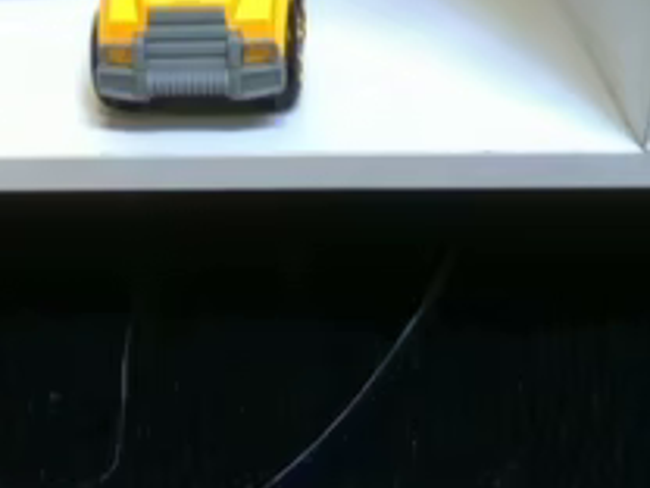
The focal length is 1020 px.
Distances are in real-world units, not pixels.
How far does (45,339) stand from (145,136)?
4.17 inches

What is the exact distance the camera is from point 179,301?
390mm

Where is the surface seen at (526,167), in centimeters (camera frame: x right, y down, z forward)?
(5.7, -2.2, 30.1)

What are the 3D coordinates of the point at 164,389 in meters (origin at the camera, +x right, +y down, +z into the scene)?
(-0.056, 0.050, 0.347)

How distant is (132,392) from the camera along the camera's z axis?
345 millimetres

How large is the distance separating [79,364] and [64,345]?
13 millimetres

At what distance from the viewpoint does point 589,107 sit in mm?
322

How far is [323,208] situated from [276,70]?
0.504 feet

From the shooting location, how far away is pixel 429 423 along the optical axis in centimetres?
33.6

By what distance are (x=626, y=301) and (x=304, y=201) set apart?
140 millimetres

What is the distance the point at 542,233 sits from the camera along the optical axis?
43.1cm

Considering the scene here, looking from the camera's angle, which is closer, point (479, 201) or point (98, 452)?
point (98, 452)

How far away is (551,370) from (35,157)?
0.188m

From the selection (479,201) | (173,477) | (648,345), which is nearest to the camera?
(173,477)

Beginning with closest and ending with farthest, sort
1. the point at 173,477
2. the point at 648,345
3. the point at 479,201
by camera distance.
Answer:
the point at 173,477, the point at 648,345, the point at 479,201

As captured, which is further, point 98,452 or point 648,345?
point 648,345

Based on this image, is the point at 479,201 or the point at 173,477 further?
the point at 479,201

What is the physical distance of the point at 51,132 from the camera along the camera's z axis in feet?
1.012

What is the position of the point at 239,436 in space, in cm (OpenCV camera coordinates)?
(-2.9, 6.3, 32.8)

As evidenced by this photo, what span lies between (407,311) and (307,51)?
4.06 inches

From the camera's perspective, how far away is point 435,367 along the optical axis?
1.177 ft

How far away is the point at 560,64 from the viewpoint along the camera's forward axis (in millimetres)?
350

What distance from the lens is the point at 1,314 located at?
0.381m
